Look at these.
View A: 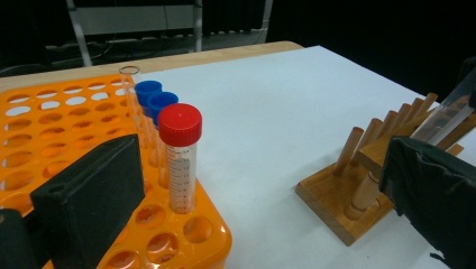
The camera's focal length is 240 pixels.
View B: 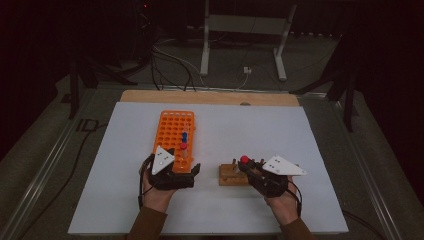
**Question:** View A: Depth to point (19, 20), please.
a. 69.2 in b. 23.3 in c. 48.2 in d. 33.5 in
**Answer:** c

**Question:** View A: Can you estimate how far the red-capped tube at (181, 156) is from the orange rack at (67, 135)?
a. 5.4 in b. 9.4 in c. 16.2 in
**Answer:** a

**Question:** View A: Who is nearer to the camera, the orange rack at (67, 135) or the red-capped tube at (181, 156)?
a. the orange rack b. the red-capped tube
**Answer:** b

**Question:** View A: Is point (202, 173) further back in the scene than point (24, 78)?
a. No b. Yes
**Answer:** a

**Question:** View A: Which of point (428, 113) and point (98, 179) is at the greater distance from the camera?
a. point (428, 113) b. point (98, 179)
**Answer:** a

